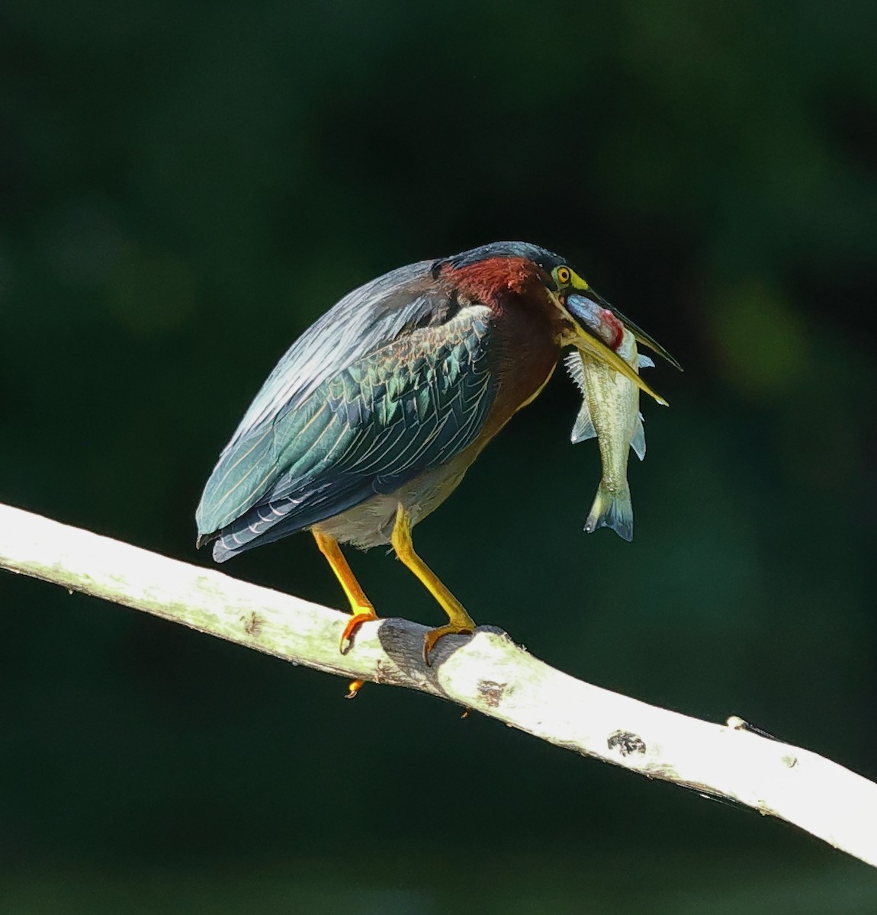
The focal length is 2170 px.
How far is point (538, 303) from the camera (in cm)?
111.5
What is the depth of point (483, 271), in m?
1.12
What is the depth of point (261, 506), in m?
1.09
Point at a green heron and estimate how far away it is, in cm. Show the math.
Position in the image: (402, 406)
Endpoints: (219, 560), (570, 267)
Span in the image = √((570 − 219)² + (560 − 267)²) = 457 px
True span ≈ 23.5 cm
Depth = focal length × true span / span in the image = 2170 × 23.5 / 457 = 111.6 cm
